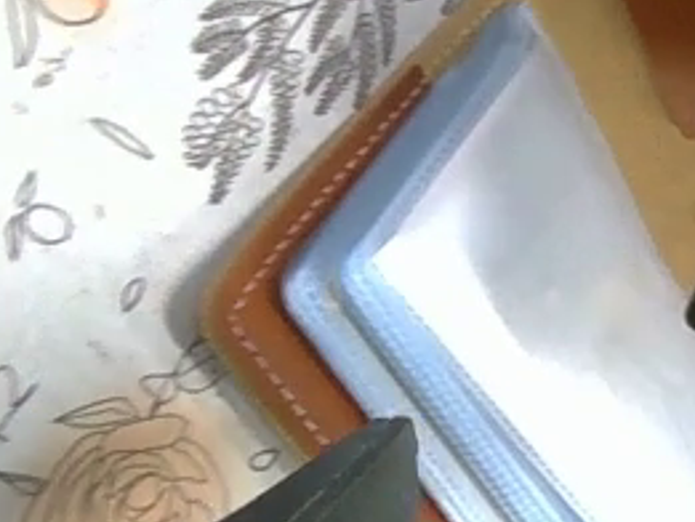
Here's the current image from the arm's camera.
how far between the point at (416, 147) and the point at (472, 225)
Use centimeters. Close to 1.4 centimeters.
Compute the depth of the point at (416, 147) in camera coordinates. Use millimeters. Roughly 170 millimeters.
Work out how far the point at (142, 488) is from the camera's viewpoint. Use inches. It's roughly 6.0 inches from the lens.
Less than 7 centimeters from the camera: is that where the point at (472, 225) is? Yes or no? No.
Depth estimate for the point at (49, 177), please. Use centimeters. Its depth is about 14.6 centimeters.
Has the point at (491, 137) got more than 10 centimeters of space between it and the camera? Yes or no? Yes.
